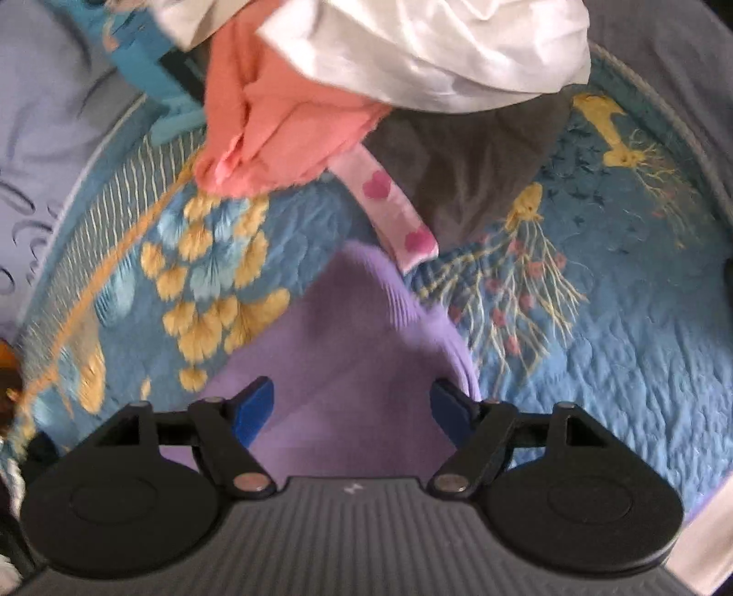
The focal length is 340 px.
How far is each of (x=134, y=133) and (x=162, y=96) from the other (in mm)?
117

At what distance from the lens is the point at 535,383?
0.680 ft

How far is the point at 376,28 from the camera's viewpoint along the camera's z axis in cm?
14.6

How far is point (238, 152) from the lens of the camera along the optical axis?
26.2 centimetres

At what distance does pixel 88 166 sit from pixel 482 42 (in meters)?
0.50

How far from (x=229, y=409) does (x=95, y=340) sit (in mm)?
371

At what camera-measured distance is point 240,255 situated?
0.28 meters

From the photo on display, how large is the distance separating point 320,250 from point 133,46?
0.953 feet

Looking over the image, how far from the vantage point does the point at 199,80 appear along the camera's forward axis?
0.26m

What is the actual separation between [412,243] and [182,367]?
0.23m

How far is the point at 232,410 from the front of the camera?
9.1cm

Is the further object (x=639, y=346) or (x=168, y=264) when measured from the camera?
(x=168, y=264)

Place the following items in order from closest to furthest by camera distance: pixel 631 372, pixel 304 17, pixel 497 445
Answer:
1. pixel 497 445
2. pixel 304 17
3. pixel 631 372

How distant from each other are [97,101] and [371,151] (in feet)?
1.26

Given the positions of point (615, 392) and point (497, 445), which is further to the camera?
point (615, 392)

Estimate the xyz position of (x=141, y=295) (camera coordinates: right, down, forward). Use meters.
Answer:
(-0.222, -0.007, 0.310)

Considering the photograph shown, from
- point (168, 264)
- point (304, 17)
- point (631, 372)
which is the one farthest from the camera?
point (168, 264)

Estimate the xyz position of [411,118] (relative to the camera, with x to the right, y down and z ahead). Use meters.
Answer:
(0.040, -0.127, 0.212)

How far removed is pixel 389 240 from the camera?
23.8 cm

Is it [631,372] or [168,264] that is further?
[168,264]

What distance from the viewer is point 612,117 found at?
0.21 meters

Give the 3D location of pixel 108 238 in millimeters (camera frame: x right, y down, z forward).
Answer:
(-303, -79, 341)

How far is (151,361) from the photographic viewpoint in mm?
294
